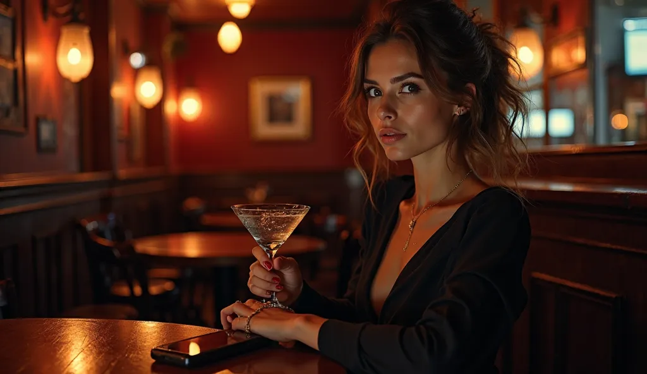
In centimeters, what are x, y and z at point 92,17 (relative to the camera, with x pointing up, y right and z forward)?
(148, -202, 560)

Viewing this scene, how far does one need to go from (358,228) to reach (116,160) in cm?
305

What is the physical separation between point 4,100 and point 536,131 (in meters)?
4.34

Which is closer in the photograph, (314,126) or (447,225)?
(447,225)

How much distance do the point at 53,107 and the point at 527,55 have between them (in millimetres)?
3485

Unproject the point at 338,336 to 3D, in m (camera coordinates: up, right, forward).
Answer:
(-0.30, 0.03, 1.27)

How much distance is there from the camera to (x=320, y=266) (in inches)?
199

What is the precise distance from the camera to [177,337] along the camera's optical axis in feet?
4.51

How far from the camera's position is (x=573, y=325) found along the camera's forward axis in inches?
80.0

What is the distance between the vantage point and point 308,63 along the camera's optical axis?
8898mm

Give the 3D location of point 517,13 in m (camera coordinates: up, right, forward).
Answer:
(1.32, 1.48, 4.89)

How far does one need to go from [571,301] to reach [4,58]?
3.37 metres

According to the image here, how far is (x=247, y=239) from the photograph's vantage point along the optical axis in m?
3.95

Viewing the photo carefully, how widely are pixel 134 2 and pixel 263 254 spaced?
6.32m

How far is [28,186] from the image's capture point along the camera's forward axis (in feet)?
11.1

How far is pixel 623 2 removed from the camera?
196 inches

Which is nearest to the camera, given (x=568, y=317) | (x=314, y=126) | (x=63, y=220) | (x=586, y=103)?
(x=568, y=317)

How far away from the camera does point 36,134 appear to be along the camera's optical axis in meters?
4.36

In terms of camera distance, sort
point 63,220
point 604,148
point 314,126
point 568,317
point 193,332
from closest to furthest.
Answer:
point 193,332 < point 568,317 < point 604,148 < point 63,220 < point 314,126

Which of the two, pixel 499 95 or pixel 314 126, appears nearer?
pixel 499 95

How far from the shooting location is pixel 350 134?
203 cm

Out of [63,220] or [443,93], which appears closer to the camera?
[443,93]

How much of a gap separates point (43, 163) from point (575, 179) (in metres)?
3.48
